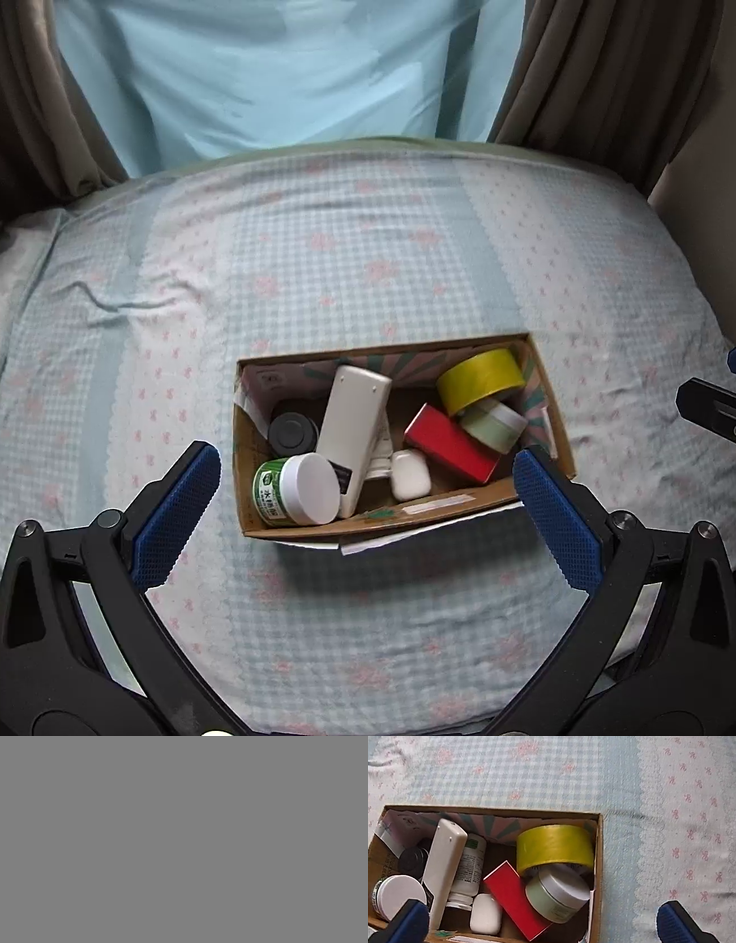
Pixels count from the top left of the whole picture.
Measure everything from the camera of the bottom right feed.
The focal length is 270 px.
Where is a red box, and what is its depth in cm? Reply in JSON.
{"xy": [516, 900], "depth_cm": 32.7}
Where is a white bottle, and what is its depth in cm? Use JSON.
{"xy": [470, 867], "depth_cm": 36.4}
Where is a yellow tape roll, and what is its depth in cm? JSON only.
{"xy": [556, 849], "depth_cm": 29.5}
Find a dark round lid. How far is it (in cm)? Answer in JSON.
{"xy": [412, 860], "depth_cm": 36.9}
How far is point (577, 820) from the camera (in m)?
0.31
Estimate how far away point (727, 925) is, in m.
0.30
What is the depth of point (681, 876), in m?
0.34
